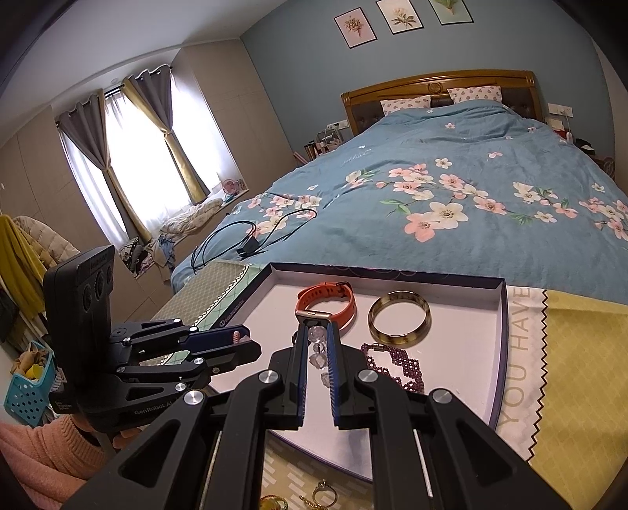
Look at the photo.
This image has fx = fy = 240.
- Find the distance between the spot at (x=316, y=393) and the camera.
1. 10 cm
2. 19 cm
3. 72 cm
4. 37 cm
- 2. 19 cm
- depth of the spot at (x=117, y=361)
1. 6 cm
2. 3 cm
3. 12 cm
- 3. 12 cm
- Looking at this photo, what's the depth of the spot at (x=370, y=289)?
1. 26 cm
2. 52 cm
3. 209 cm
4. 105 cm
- 1. 26 cm
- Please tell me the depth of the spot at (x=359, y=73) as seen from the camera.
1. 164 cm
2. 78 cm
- 1. 164 cm
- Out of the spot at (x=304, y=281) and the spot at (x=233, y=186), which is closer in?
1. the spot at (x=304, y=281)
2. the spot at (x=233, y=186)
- 1. the spot at (x=304, y=281)
